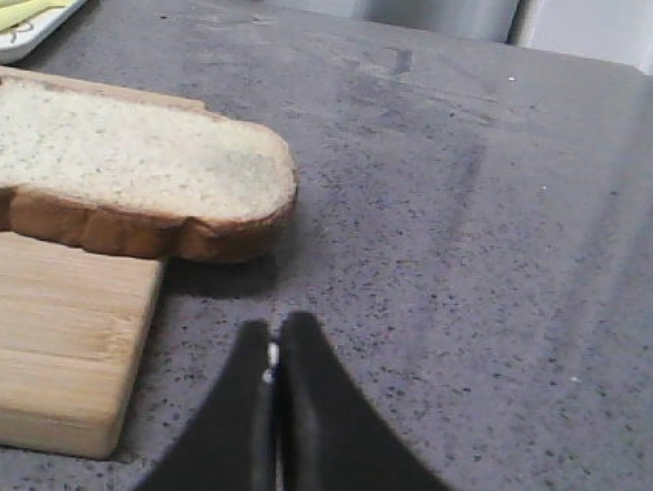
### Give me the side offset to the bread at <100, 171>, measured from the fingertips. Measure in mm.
Approximately 68 mm to the left.

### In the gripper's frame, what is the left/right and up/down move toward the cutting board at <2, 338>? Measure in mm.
Move the gripper 80 mm to the left and 50 mm down.

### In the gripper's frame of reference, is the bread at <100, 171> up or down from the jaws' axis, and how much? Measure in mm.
The gripper's vertical error to the bread at <100, 171>, expressed in its own frame, is 30 mm down.

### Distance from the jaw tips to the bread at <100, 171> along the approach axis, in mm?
166 mm forward.

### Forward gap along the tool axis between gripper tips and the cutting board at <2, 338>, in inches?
The cutting board at <2, 338> is 3.4 in ahead.

